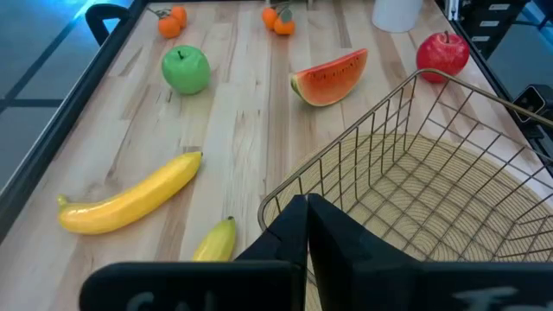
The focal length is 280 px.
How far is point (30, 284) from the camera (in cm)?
31.9
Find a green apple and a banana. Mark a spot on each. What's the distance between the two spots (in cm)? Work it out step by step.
Green apple: pixel (185, 65), depth ~ 45.2 cm
Banana: pixel (87, 218), depth ~ 33.1 cm
Gap across the image ~ 23.6 cm
Depth gap = 45.2 - 33.1 = 12.1 cm
Distance = sqrt(gap across the image**2 + depth gap**2) = sqrt(23.6**2 + 12.1**2) = 26.5 cm
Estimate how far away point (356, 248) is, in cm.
6.4
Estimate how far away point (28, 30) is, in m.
2.320
